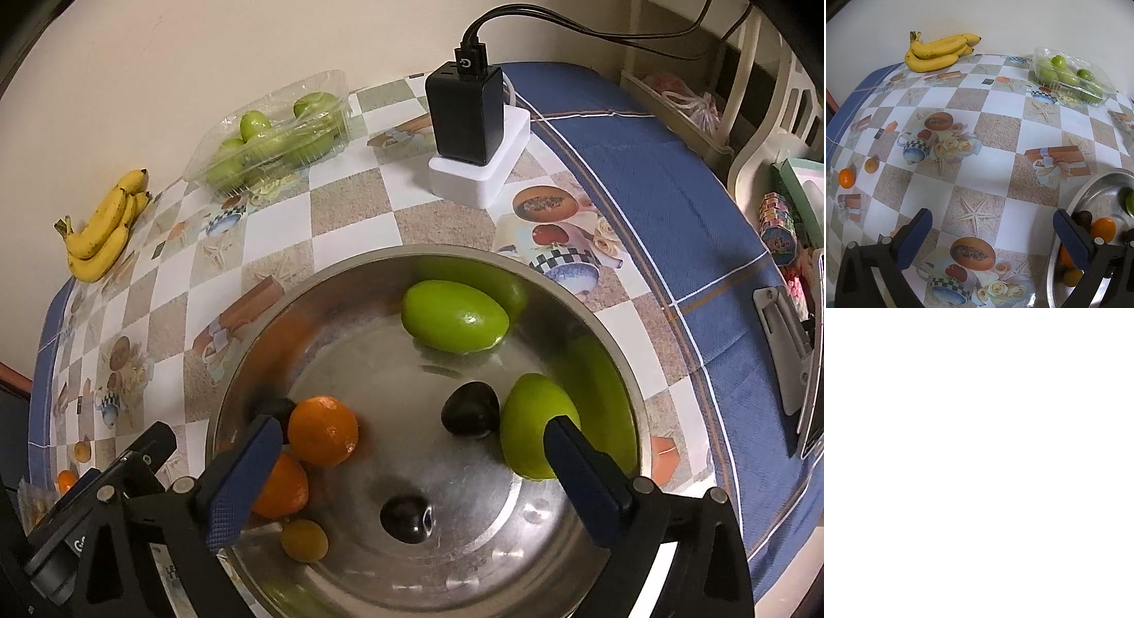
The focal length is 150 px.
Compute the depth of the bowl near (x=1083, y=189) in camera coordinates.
129 mm.
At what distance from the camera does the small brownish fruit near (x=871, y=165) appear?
190 mm.
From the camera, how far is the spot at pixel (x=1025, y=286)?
109 mm.
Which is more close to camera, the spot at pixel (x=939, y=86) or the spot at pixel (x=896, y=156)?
The spot at pixel (x=896, y=156).
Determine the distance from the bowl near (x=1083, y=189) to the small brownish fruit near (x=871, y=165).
301 mm.
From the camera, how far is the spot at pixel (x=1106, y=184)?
140 mm.
